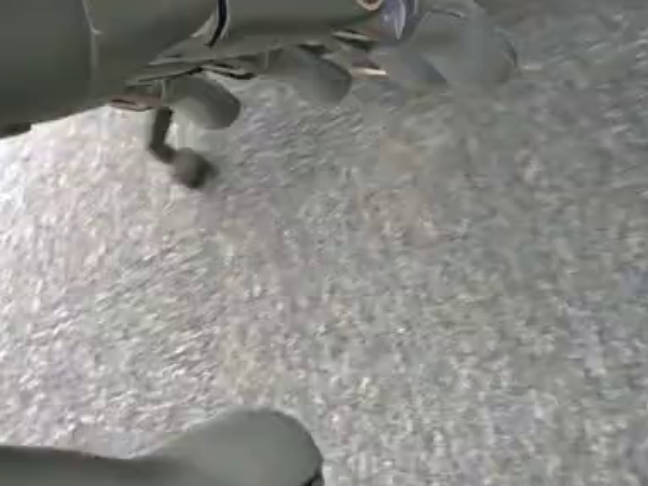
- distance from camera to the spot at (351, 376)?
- It's roughly 79.3 centimeters from the lens.
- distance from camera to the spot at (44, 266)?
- It's roughly 117.4 centimeters from the lens.
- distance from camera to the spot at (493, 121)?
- It's roughly 81.5 centimeters from the lens.
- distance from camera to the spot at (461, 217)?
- It's roughly 79.1 centimeters from the lens.
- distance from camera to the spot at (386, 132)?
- It's roughly 89.2 centimeters from the lens.
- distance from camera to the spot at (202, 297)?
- It's roughly 96.3 centimeters from the lens.
